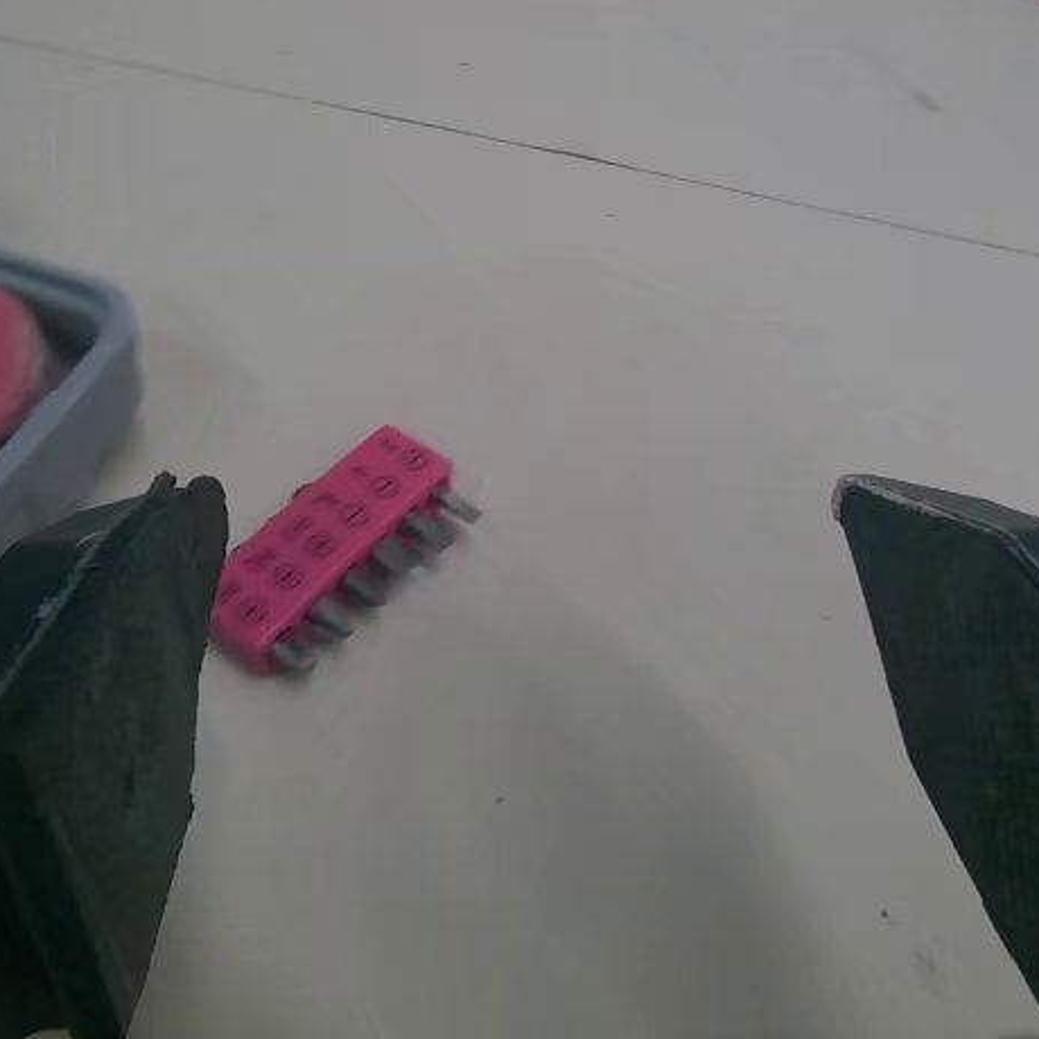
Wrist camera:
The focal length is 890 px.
[request] Does the pink tape measure seen at (369,520) have a width larger than 3.3 cm? Answer yes or no.
[reply] no
